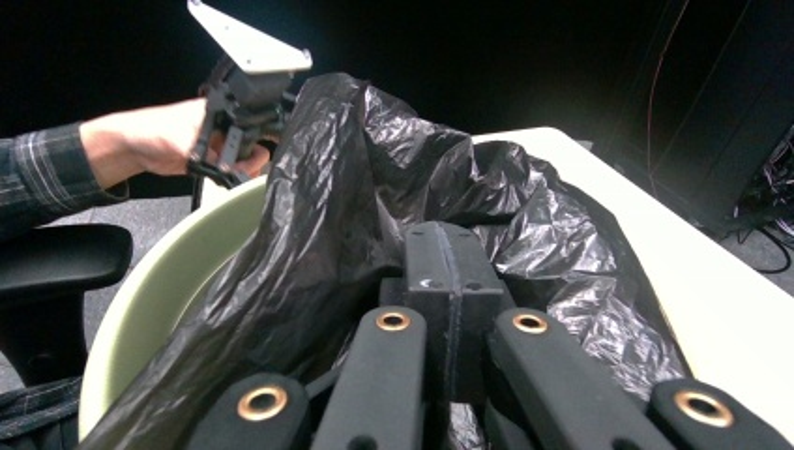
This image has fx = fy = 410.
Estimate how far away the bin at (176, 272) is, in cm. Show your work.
Actual span ≈ 11.0 cm
Edges: (80, 390), (242, 189)
Apparent span = √((242 − 80)² + (390 − 189)²) = 258 px
Distance = focal length × actual span / apparent span = 410 × 11.0 / 258 = 17.5 cm
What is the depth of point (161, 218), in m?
1.535
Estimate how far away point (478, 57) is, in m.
1.262
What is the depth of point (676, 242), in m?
0.507
